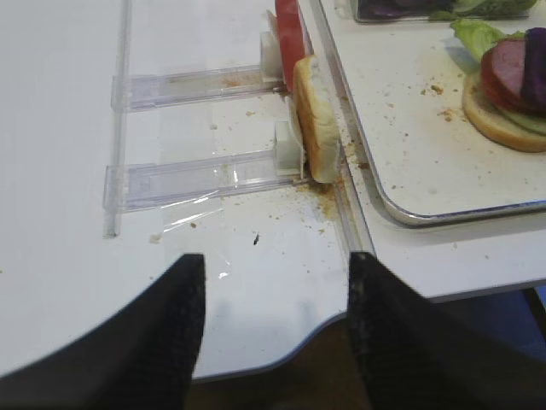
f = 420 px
In this image, how far are the gripper's fingertips from the purple cabbage located at (533, 89) in centimetres? No need to be exact. Reply in plain English.

About 28 cm from the purple cabbage located at (533, 89).

